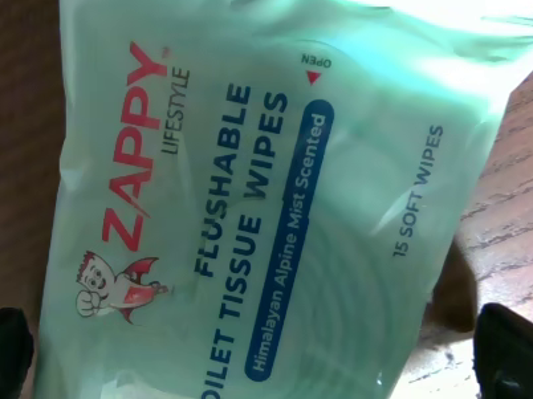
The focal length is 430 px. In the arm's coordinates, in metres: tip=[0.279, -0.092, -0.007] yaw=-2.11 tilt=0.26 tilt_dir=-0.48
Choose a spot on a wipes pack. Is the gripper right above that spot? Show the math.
Wipes pack: at (269, 195)
Going straight down, the gripper lands at: (230, 334)
Offset right in the image ≈ 0.007 m
Offset up in the image ≈ 0.035 m
Image right, in the arm's axes = (cos(yaw), sin(yaw)) = (cos(-2.11), sin(-2.11)) = (-0.513, -0.858)
Image up, in the arm's axes = (-sin(yaw), cos(yaw)) = (0.858, -0.513)
Move = offset right × image right + offset up × image up = 0.007 × (-0.513, -0.858) + 0.035 × (0.858, -0.513) = (0.026, -0.024) m
Target = tip + move = (0.279, -0.092) + (0.026, -0.024) = (0.305, -0.116) m
Length of the move = √(0.026² + (-0.024)²) = 0.035 m
Lined up (within 0.02 m)? 0.035 ≥ 0.02, so no
